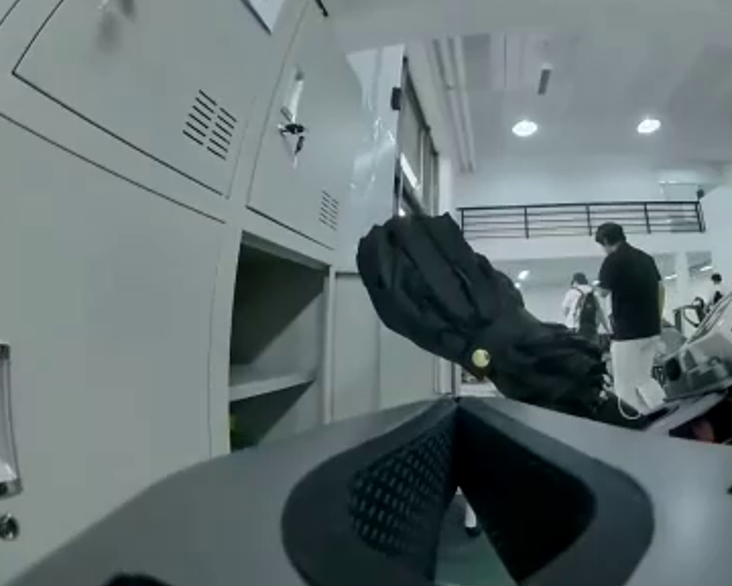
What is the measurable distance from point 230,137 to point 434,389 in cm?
53.6

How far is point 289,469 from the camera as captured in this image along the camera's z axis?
0.073m

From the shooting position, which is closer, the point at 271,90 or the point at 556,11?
the point at 271,90

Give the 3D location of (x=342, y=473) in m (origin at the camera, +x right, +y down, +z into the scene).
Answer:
(-0.007, 0.042, 0.070)

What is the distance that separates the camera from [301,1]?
0.429 m

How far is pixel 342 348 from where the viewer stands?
0.612 meters

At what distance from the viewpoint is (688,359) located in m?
0.146

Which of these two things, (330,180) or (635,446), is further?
(330,180)

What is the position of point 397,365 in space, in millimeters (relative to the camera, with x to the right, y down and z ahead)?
(58, 140, 592)

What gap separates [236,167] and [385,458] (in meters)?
0.406

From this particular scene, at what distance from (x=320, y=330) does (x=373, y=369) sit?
14.4cm

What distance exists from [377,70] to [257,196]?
2160 mm

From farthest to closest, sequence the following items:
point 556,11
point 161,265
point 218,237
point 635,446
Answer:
point 556,11
point 218,237
point 161,265
point 635,446

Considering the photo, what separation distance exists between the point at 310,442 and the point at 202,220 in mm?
333

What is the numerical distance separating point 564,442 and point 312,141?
582 mm

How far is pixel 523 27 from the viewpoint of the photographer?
0.979 m

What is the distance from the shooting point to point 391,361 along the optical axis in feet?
1.948

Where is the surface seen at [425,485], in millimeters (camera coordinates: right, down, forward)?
(16, 62, 90)

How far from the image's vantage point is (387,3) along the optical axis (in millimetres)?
1146

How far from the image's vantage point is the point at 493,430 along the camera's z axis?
0.279ft

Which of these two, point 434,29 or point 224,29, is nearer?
point 224,29

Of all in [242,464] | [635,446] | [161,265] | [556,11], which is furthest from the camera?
[556,11]

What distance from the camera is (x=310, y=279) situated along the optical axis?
27.56 inches
